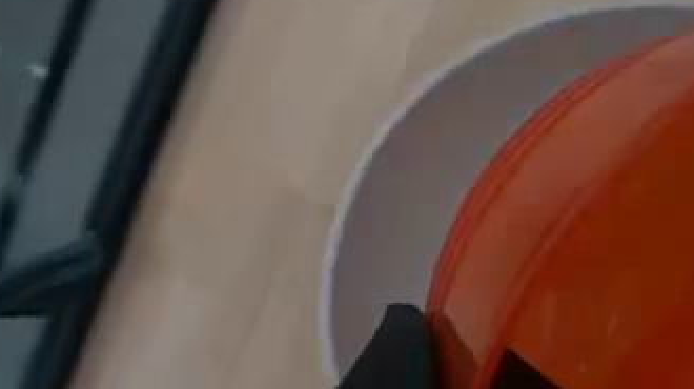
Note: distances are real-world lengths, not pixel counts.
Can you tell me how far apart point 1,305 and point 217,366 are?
0.138 meters

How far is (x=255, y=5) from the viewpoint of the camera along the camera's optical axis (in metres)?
0.384

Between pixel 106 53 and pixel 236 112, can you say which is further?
pixel 106 53

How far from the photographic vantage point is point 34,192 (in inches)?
59.48

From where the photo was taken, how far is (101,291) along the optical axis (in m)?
0.408

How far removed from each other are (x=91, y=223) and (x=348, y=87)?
0.166m

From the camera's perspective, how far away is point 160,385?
1.266 feet

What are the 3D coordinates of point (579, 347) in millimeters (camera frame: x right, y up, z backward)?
(46, -30, -131)

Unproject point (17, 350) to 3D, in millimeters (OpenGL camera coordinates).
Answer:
(-200, -95, -418)

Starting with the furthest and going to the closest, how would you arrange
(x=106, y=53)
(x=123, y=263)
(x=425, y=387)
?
(x=106, y=53) → (x=123, y=263) → (x=425, y=387)

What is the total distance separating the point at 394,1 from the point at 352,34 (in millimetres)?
27

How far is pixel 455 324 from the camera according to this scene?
0.092 metres

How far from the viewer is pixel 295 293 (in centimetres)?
35.4

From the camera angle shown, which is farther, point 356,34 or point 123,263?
point 123,263

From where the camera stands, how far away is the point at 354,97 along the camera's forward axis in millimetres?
350

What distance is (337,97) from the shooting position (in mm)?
355

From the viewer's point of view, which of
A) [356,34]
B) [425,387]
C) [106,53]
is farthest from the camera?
[106,53]

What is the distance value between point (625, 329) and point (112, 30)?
4.872 ft

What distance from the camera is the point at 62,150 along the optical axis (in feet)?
4.875

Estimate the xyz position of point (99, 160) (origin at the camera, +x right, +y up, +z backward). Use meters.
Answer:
(-0.141, 0.019, -0.397)

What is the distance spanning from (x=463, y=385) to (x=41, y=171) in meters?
1.586

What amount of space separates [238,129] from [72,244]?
11.5cm
